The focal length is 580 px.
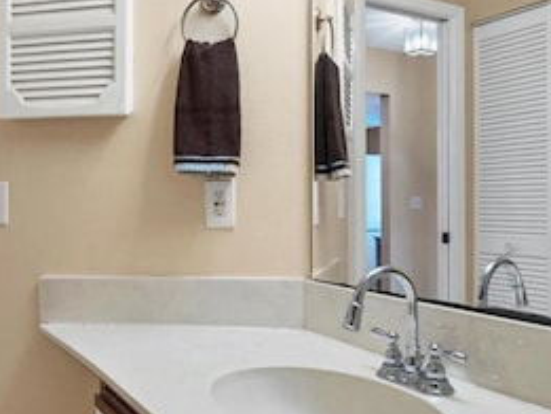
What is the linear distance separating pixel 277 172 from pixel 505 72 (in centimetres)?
64

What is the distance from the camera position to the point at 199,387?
1.05 metres

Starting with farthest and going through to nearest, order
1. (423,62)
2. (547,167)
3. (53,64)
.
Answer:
(53,64)
(423,62)
(547,167)

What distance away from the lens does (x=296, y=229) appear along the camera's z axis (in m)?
1.55

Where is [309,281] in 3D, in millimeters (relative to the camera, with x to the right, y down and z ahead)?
(84, 192, 1519)

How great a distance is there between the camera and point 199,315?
153 centimetres

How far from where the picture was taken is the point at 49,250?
161 centimetres

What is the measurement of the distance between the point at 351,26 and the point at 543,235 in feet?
2.25

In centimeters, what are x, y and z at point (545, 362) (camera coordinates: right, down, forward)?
(44, 25, 98)

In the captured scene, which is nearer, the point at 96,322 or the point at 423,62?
the point at 423,62

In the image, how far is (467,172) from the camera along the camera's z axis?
1.18 m

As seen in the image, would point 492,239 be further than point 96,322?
No

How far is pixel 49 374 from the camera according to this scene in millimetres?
1639

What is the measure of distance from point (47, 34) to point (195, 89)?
447mm

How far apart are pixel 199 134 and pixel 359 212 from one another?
1.44ft

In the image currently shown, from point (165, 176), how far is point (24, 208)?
1.41ft

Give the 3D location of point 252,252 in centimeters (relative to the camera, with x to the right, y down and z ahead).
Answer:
(-7, 12, 155)

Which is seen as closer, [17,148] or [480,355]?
[480,355]

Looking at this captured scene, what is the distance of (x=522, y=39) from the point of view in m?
1.07

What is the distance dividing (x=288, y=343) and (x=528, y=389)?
0.55 meters

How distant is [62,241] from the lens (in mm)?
1607

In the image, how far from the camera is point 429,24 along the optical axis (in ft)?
4.06

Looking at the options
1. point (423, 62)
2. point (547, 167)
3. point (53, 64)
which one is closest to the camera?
point (547, 167)
